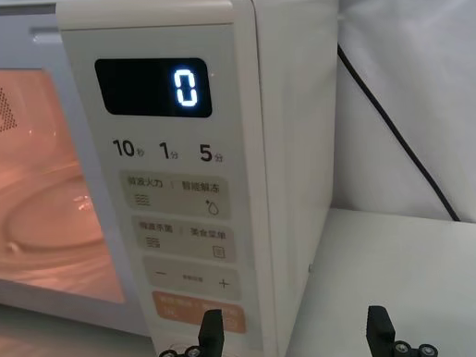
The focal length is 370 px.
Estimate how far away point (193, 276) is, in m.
0.204
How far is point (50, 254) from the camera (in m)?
0.338
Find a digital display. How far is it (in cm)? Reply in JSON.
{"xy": [140, 87], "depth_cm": 15.6}
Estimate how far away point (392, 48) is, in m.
0.372
